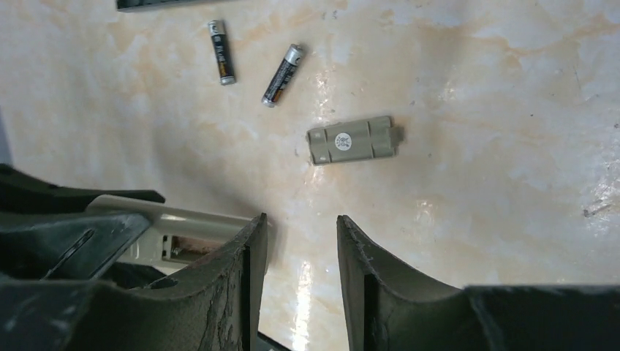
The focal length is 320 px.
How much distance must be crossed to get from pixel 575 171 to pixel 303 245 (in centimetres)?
16.6

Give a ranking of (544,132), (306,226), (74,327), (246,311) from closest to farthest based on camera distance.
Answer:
(74,327) < (246,311) < (544,132) < (306,226)

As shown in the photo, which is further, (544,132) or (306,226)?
(306,226)

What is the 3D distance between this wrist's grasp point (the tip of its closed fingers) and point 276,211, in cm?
9.5

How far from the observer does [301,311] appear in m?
0.256

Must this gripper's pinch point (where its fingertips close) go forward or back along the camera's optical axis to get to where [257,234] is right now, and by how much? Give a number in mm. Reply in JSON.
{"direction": "back", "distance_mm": 33}

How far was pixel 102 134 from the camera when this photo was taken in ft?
1.113

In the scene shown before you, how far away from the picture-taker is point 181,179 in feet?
0.952

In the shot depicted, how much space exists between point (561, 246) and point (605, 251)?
0.63 inches

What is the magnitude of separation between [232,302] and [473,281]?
0.157 m

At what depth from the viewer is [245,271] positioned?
90mm

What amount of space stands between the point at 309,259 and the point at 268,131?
0.099 metres

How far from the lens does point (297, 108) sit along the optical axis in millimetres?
208

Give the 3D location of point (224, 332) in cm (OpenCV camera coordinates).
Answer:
(-1.9, 3.4, 6.9)

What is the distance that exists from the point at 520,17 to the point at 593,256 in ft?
0.382

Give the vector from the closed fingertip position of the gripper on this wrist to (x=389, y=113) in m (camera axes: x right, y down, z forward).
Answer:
(0.049, -0.057, 0.030)

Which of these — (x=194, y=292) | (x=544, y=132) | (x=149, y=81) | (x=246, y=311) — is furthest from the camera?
(x=149, y=81)

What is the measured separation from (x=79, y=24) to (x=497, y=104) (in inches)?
14.70

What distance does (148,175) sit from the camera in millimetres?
316

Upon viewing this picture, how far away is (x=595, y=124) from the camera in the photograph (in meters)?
0.136

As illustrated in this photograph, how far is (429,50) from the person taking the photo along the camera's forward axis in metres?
0.161

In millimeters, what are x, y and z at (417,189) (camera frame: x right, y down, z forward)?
(62, 7, 182)

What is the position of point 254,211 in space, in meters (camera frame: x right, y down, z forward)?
(-0.045, 0.027, 0.254)

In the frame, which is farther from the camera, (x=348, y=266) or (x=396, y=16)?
(x=396, y=16)

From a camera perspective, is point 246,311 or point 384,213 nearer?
point 246,311

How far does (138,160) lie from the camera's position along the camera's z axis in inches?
12.50

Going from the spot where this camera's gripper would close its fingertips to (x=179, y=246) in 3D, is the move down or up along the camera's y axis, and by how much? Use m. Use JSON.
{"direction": "down", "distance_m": 0.029}
